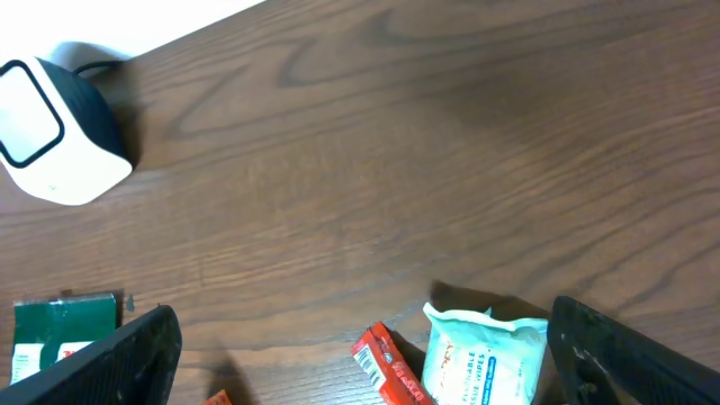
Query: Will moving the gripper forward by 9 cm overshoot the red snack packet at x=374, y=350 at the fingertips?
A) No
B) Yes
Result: A
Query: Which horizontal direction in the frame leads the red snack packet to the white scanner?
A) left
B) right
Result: A
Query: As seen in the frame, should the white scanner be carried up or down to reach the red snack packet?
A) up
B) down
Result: B
